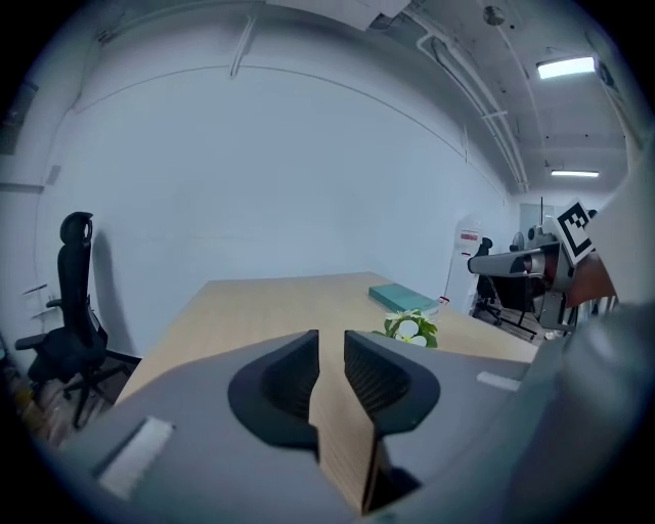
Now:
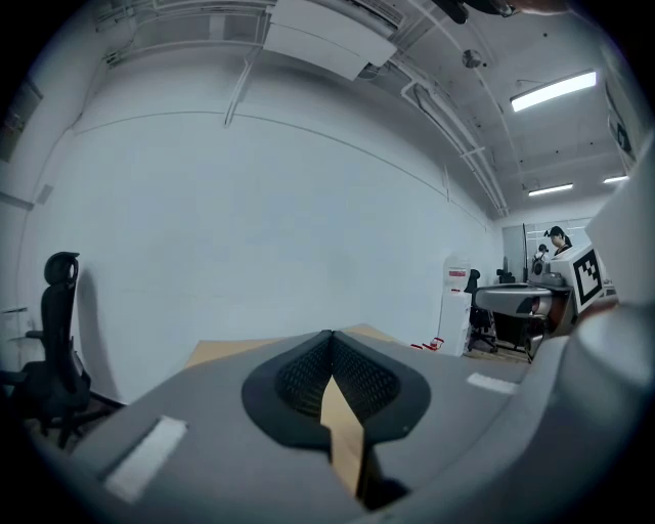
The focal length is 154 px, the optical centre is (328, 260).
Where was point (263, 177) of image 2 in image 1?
[271, 123]
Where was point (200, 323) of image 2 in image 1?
[211, 265]
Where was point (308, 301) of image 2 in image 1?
[315, 244]
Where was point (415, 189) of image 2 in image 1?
[430, 144]
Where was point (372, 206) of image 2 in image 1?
[383, 154]
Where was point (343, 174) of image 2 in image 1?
[353, 121]
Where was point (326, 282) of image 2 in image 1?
[334, 227]
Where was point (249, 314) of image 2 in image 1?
[258, 255]
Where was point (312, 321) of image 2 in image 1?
[319, 264]
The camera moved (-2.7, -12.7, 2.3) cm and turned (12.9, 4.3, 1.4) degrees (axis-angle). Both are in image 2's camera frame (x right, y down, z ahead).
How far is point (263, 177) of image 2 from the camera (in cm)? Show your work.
Same point in image 1: (271, 123)
Lens distortion: too large to triangulate
Depth ~ 76.7 cm
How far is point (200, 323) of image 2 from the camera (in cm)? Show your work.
Same point in image 1: (211, 265)
Lens distortion: too large to triangulate
Depth ~ 61.8 cm
